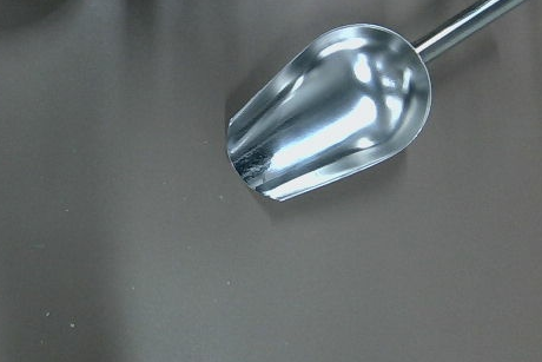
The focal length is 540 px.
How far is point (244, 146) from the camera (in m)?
0.394
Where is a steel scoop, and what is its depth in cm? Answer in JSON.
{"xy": [349, 104], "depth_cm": 38.5}
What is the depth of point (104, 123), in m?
0.406
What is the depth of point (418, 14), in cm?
42.0
